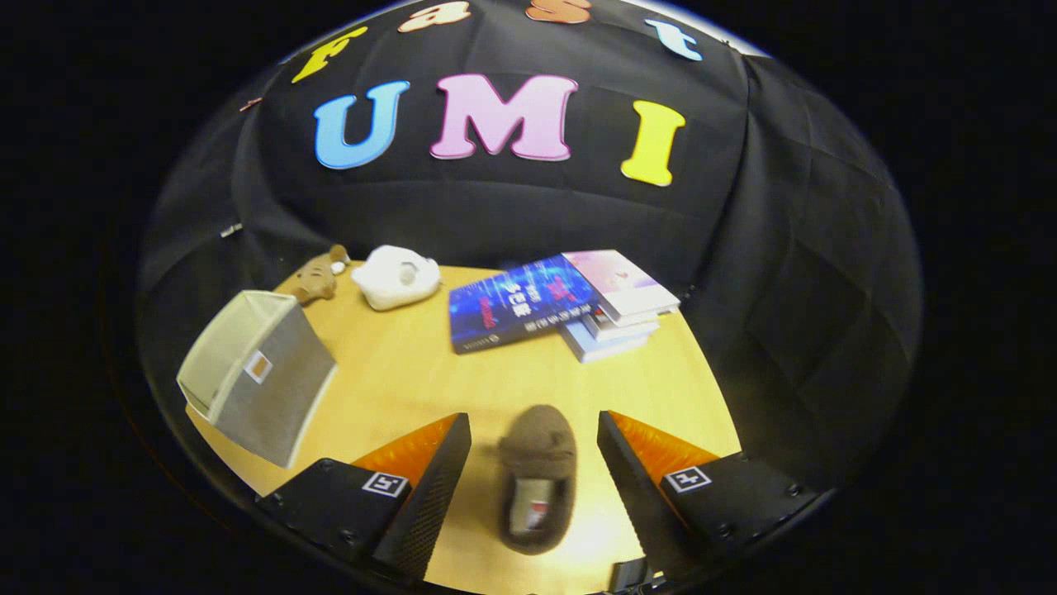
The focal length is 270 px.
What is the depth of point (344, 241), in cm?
72.2
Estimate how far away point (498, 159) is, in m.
0.592
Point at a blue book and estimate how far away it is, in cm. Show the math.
Location: (519, 304)
Edge pixels: (450, 323), (588, 283)
Size in pixels = sqrt((588 - 450)^2 + (323 - 283)^2) = 144 px
Physical size: about 26.7 cm
Distance = focal length * physical size / size in pixels = 270 * 26.7 / 144 = 50.1 cm
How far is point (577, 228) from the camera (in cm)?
73.7
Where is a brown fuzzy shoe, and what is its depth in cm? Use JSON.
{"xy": [537, 445], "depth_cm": 26.5}
